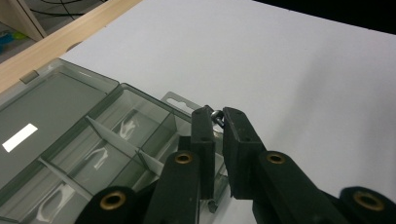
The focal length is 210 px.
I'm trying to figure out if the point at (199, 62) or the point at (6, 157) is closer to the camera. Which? It looks like the point at (6, 157) is nearer.
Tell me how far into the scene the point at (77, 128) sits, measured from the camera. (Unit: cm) About 18.9 cm.
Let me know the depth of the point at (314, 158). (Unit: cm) Estimated at 20.9 cm.
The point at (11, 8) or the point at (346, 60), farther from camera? The farther one is the point at (11, 8).
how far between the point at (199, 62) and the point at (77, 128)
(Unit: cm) 17.2 cm
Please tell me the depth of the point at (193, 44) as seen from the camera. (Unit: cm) 31.4 cm, roughly.
